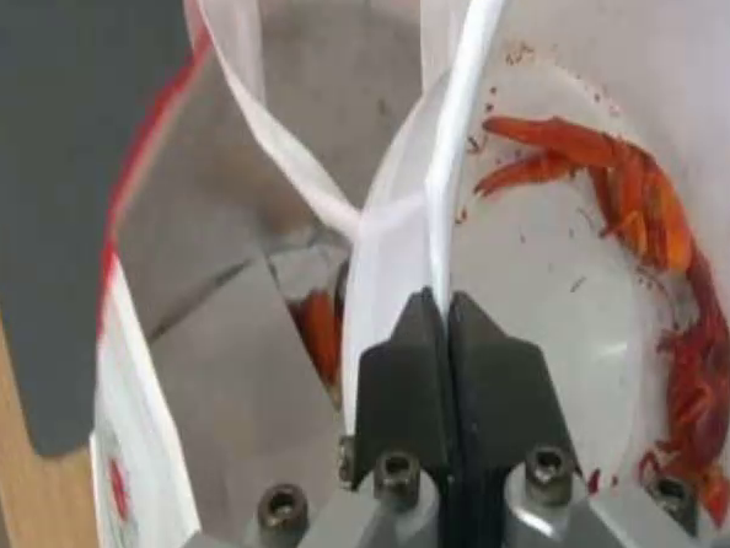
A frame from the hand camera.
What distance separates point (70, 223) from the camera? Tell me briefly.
The range from the camera to point (70, 223) is 0.465m.
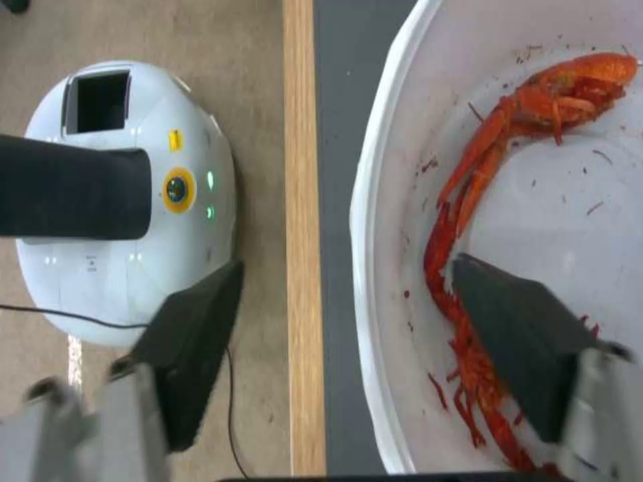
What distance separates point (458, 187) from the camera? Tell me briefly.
The range from the camera to point (458, 187) is 0.189m.
